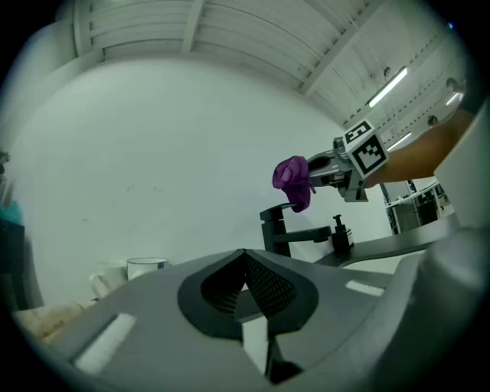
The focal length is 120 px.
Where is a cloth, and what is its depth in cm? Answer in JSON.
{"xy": [292, 181], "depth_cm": 22.1}
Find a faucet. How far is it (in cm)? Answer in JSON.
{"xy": [285, 234], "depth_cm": 20.9}
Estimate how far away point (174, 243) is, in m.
0.218
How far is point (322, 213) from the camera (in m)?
0.434
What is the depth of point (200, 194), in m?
0.282
